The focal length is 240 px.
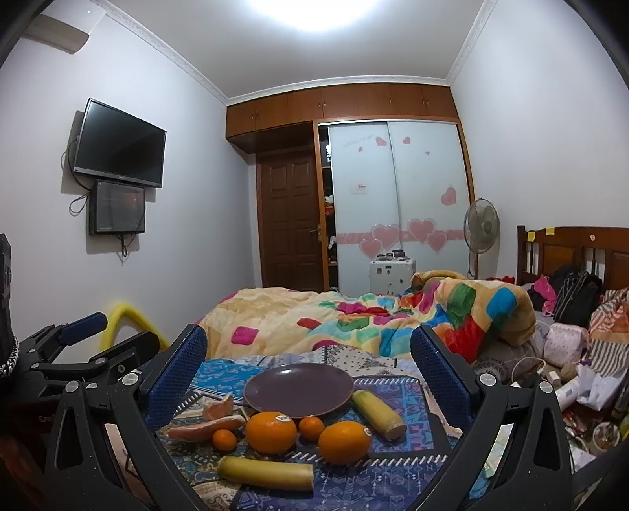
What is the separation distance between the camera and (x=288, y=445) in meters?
0.239

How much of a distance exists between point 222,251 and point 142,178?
1.234 m

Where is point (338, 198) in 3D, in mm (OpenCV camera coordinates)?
(297, -594, 2260)

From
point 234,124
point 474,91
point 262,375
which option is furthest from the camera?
point 234,124

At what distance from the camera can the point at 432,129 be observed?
194.8cm

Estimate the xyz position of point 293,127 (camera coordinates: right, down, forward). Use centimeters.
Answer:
(-14.4, -140.3, 229.5)

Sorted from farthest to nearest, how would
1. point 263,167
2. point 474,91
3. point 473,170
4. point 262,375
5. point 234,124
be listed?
point 263,167 → point 234,124 → point 473,170 → point 474,91 → point 262,375

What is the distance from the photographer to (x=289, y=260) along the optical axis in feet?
9.769

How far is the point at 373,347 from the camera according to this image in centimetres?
66.8

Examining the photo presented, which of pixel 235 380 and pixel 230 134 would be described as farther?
pixel 230 134

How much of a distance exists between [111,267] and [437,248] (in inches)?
100.14

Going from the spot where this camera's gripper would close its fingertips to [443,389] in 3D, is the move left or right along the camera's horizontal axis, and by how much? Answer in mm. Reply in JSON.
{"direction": "right", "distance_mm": 51}

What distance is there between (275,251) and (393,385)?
2.716 meters

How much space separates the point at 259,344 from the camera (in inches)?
28.86

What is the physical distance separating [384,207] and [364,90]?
1280 millimetres

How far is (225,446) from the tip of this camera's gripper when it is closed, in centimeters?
25.6

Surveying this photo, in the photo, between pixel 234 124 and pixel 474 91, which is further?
pixel 234 124

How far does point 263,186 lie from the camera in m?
2.998

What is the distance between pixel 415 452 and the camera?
0.213 m

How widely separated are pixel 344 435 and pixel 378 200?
2179 mm

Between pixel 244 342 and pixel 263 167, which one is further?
pixel 263 167

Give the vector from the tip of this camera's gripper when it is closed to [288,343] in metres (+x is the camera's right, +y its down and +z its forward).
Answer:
(-0.060, 0.222, 0.605)

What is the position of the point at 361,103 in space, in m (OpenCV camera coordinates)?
(0.549, -1.590, 2.043)

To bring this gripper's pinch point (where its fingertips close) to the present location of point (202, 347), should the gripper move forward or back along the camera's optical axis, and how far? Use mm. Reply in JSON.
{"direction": "back", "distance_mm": 28}

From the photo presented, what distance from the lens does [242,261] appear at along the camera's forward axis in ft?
9.198

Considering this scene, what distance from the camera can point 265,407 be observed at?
34.4cm

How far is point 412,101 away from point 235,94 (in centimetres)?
193.9
